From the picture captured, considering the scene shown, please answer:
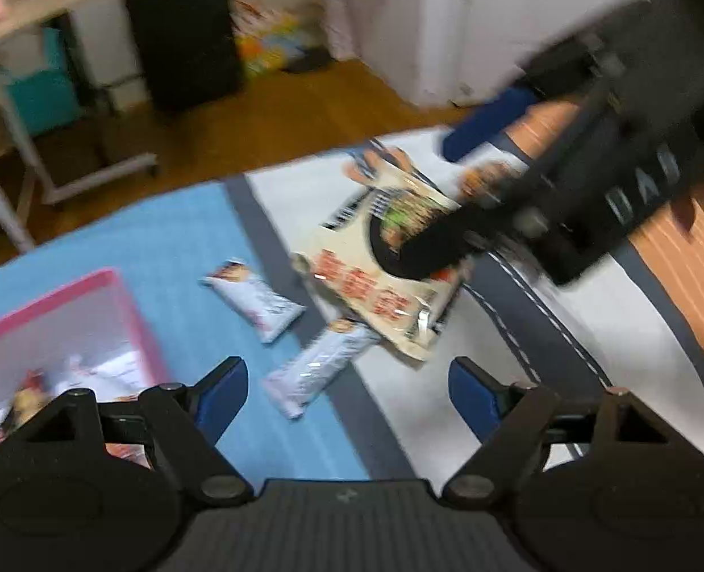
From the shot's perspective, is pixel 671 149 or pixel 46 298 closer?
pixel 671 149

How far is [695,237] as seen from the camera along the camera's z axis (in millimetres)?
420

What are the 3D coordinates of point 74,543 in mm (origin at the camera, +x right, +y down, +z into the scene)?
(-39, 37, 42)

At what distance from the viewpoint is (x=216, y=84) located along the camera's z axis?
1.359 meters

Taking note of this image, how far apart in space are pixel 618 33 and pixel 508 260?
0.994 feet

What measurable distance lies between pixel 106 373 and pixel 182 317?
0.300 ft

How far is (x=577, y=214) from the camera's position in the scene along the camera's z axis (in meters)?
0.086

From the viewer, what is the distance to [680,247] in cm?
40.5

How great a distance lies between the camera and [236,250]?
425 mm

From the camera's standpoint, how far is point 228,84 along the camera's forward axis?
1387mm

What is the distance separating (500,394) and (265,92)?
1.574 meters

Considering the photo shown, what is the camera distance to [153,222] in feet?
1.472

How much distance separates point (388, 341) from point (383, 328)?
0.021 metres

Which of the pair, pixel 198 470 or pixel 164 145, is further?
pixel 164 145

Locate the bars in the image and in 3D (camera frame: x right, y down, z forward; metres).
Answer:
[254,300], at (-0.085, 0.013, 0.365)

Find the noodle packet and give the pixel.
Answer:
(384,283)

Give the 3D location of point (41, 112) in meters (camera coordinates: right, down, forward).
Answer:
(-0.982, -0.537, 0.989)

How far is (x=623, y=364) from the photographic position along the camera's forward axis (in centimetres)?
33.4

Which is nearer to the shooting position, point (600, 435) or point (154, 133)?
point (600, 435)
